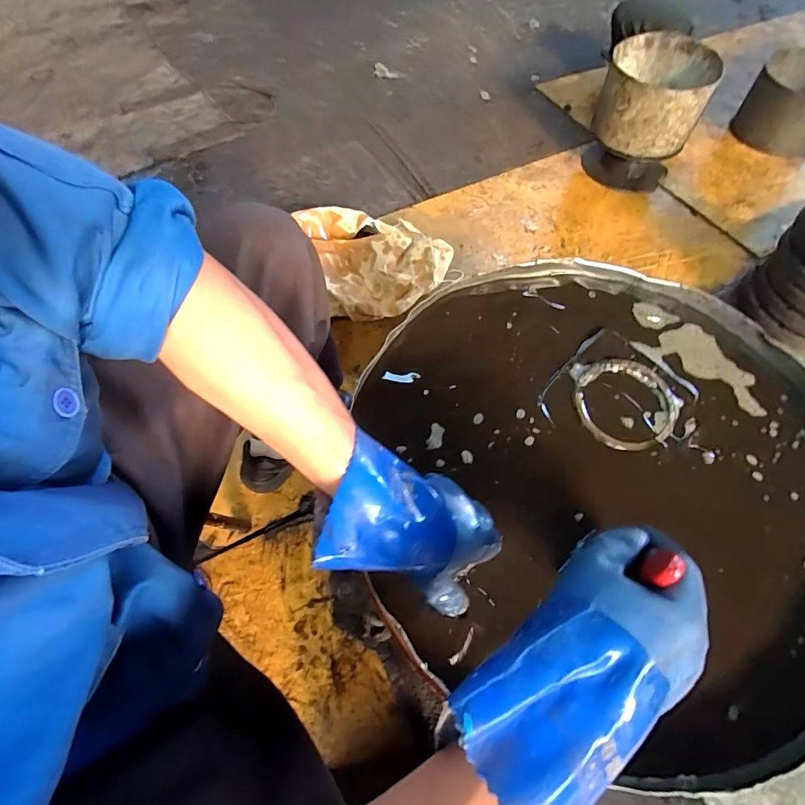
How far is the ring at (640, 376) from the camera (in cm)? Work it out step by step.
Opposite edges: (572, 403), (683, 403)
Physical span ≈ 13.5 cm
Span in pixels = 683 - 572 = 111 px
Focal length ≈ 450 px
Distance from the camera = focal length * physical span / span in pixels = 450 * 13.5 / 111 = 54.7 cm
